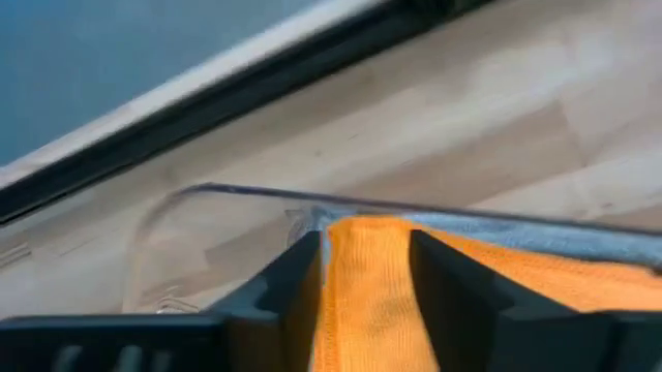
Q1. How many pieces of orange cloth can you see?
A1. Just one

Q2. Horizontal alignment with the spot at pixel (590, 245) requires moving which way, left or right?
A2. Right.

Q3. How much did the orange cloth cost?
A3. I can't tell its price from the photo.

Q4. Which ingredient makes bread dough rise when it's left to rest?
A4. Yeast

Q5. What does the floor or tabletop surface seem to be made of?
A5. Wood, or something wood-look

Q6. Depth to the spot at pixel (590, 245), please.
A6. It's roughly 16.5 cm from the lens.

